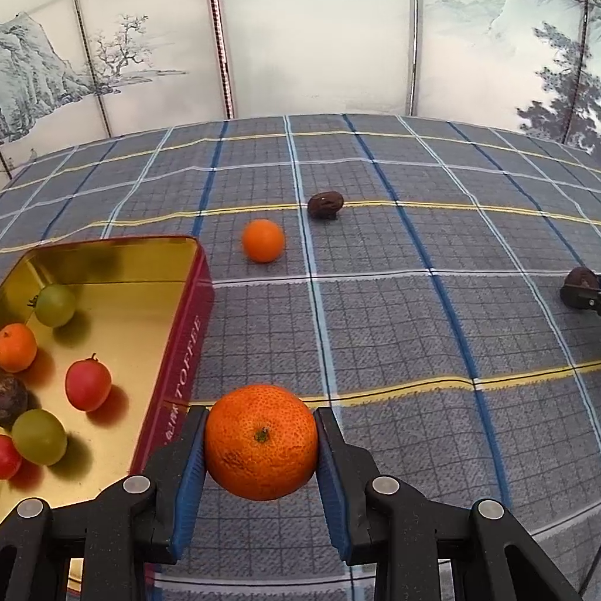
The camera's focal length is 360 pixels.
If a tool sweeps the large orange mandarin at (262, 442) leftward in the camera image, does the large orange mandarin at (262, 442) get closer to the green fruit at (40, 437)? yes
Viewed in portrait after an anticlockwise quarter-turn, does the dark brown fruit at (4, 400) lie toward the bottom or top? bottom
In image terms, which way, left or right, should the gripper shift to go from the large orange mandarin at (262, 442) over to the green fruit at (40, 437)? left
